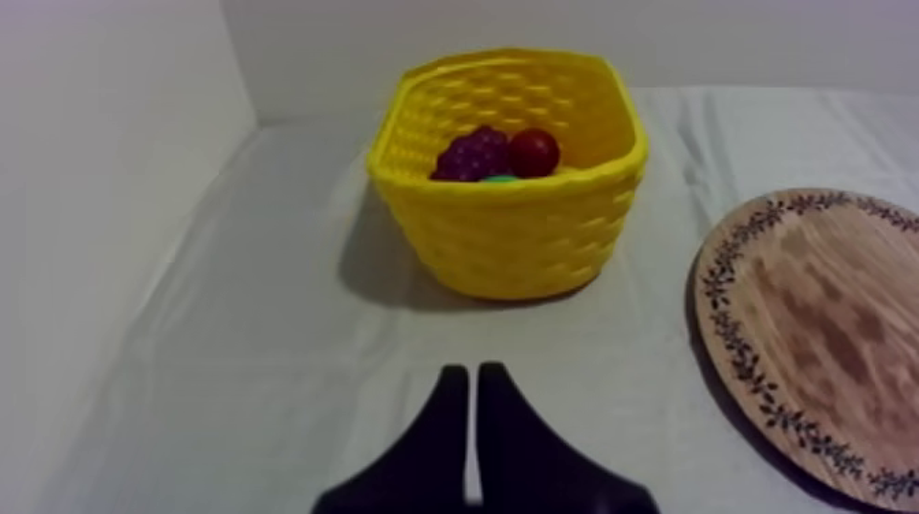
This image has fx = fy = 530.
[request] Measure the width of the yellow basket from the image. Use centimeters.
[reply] ~18.3 cm
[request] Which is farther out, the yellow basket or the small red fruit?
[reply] the small red fruit
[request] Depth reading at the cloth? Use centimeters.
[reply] ~40.6 cm
